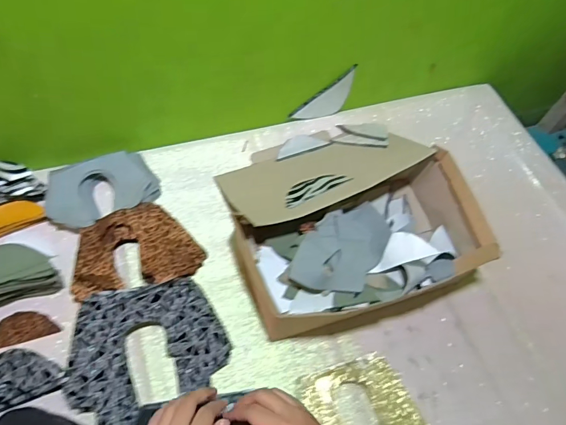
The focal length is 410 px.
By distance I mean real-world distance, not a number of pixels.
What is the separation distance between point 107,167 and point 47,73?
6.53 inches

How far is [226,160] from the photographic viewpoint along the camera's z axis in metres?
0.717

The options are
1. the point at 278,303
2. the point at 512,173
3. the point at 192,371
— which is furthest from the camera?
the point at 512,173

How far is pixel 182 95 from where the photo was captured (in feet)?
2.118

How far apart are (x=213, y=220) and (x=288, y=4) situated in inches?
13.40

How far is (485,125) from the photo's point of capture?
0.816 m

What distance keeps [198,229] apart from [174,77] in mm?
239

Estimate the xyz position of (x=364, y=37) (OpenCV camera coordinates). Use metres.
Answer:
(0.131, -0.283, 0.671)

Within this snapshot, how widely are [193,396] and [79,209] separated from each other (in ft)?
1.180

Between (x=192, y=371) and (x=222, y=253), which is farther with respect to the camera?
(x=222, y=253)

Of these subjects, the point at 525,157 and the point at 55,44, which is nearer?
the point at 55,44

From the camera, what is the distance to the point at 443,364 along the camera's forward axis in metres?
0.576

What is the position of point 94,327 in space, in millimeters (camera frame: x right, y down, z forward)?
(-249, 152, 521)

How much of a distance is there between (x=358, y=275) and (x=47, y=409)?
0.443 meters

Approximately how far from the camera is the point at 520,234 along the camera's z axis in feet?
2.248

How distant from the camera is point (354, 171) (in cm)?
65.7

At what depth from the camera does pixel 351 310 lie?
0.579 metres

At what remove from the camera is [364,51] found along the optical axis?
0.697 meters

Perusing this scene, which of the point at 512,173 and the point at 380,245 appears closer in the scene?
the point at 380,245

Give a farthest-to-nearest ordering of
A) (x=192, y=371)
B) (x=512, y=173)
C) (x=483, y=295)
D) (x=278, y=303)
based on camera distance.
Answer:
(x=512, y=173) > (x=483, y=295) > (x=278, y=303) > (x=192, y=371)

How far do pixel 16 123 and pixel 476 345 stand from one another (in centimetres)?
74.4

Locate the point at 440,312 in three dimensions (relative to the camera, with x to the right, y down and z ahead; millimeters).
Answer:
(232, 148, 622)

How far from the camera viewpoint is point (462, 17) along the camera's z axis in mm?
721
